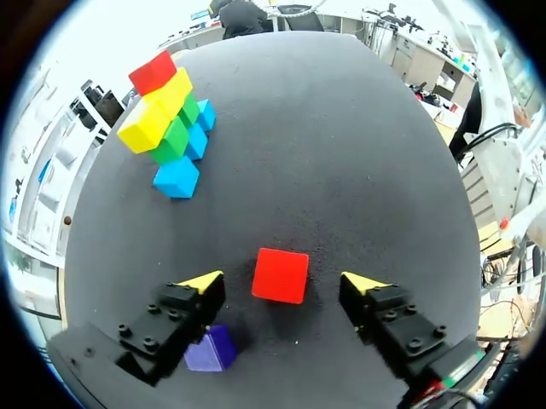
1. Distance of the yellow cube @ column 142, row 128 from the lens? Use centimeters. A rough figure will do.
9 centimeters
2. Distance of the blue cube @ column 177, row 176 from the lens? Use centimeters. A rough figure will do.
14 centimeters
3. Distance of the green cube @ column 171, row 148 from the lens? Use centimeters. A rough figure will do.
13 centimeters
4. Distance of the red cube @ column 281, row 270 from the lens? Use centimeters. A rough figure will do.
10 centimeters
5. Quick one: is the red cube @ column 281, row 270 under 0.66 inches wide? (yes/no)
no
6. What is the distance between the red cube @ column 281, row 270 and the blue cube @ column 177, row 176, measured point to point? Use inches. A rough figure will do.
5 inches
